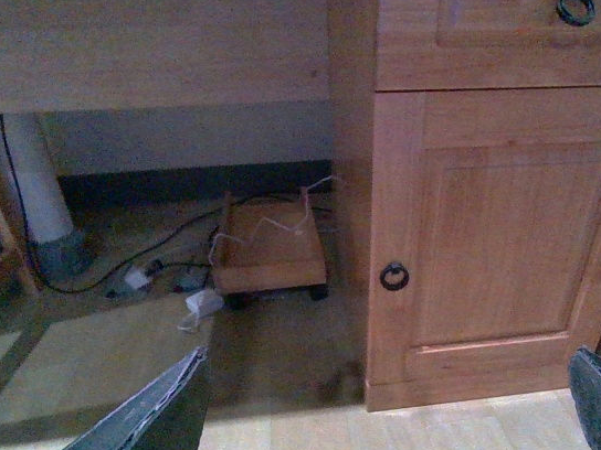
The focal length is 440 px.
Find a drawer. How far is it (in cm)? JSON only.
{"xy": [440, 43], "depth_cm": 46.1}
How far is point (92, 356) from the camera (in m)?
0.937
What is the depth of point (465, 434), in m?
0.747
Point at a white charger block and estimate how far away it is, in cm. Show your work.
Location: (207, 300)
Endpoints: (190, 310), (219, 295)
Span in the image = √((219 − 190)² + (310 − 295)²) = 33 px
Physical span ≈ 7.6 cm
Depth = focal length × physical span / span in the image = 440 × 7.6 / 33 = 101.3 cm
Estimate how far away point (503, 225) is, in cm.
60.0
